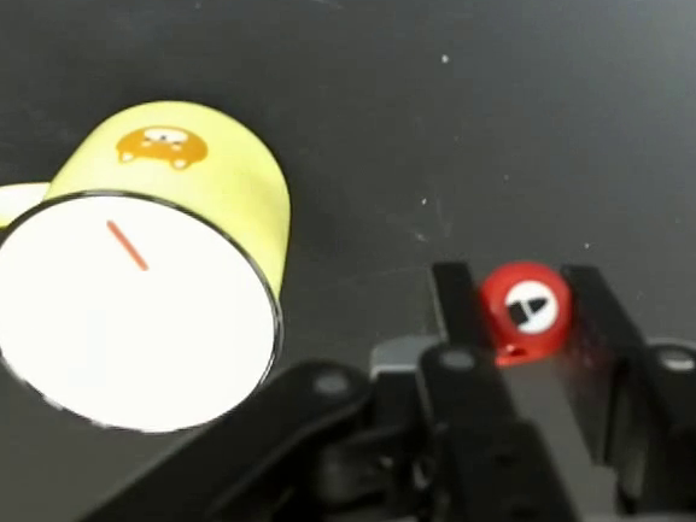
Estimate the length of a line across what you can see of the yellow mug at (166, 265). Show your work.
True size ≈ 11.2 cm
Edge pixels: (0, 356), (288, 199)
Size in the image = √((288 - 0)² + (356 - 199)²) = 328 px
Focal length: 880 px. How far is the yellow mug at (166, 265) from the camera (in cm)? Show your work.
Depth = focal length · true size / size in the image = 880 · 11.2 / 328 = 30.0 cm
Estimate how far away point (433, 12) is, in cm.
31.6
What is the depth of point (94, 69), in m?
0.33
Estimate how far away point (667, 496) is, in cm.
11.3
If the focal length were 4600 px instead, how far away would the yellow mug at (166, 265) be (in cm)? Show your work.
Depth = focal length · true size / size in the image = 4600 · 11.2 / 328 = 157.1 cm
